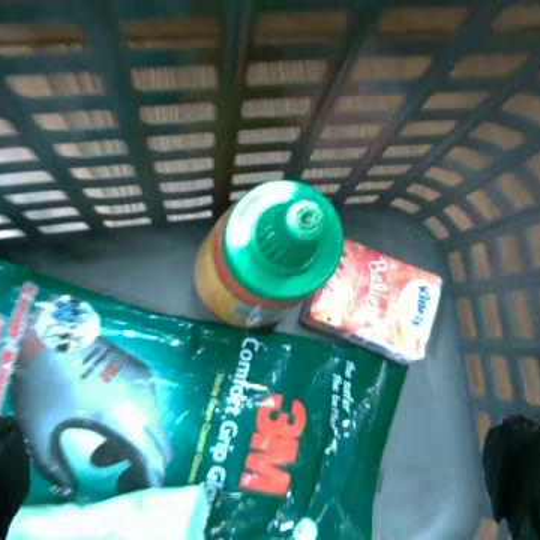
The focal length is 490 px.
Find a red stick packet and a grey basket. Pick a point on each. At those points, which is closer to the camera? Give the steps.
Red stick packet: pixel (374, 305), depth: about 28.4 cm
Grey basket: pixel (510, 129), depth: about 20.2 cm
Compare the depths: 20.2 < 28.4
Closer: grey basket
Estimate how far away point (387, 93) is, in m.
0.175
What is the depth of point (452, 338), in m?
0.308
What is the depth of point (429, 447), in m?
0.302
